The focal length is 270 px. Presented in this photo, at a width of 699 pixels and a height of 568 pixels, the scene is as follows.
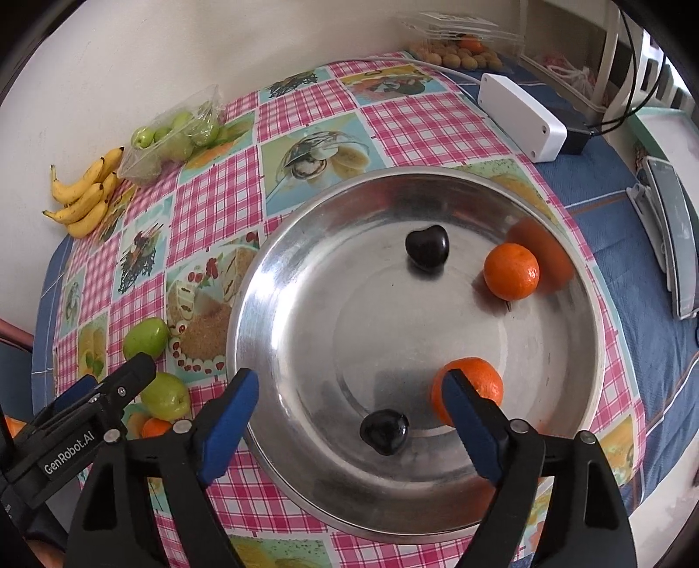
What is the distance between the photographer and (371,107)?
24.6 cm

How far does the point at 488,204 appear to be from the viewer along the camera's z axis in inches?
6.25

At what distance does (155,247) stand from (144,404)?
18.6cm

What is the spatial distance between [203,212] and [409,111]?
0.25m

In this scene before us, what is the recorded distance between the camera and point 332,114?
0.25m

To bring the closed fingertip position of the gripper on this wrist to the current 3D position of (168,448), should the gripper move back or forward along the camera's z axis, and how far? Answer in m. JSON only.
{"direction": "back", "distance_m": 0.075}

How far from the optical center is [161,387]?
0.520 feet

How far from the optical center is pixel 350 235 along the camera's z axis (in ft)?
0.62

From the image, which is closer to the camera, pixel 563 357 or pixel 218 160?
pixel 563 357

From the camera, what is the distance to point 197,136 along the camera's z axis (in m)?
0.27

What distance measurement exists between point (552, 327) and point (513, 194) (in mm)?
93

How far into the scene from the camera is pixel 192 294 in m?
0.21

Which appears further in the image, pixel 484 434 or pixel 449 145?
pixel 449 145

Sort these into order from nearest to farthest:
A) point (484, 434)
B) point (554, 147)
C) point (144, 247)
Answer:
1. point (484, 434)
2. point (554, 147)
3. point (144, 247)

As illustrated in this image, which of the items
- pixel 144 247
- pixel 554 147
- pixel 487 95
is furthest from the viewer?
pixel 144 247

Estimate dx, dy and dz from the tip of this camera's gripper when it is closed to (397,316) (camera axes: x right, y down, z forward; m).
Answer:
(0.031, -0.026, 0.043)

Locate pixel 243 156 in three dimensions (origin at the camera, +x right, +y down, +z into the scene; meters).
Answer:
(-0.121, -0.167, 0.261)

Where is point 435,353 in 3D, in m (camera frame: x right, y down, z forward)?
(0.055, 0.033, 0.160)

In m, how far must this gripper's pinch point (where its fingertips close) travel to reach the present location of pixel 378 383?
0.04

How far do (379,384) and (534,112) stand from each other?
269 millimetres

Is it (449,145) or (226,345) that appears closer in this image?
(226,345)

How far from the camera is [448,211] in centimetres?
17.7

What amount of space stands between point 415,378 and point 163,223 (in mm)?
321

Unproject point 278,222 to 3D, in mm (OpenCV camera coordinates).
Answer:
(-59, -66, 216)

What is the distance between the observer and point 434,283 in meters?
0.17

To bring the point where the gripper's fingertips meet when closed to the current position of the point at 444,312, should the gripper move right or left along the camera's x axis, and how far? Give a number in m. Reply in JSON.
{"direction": "right", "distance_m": 0.061}

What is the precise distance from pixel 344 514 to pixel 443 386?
0.296ft
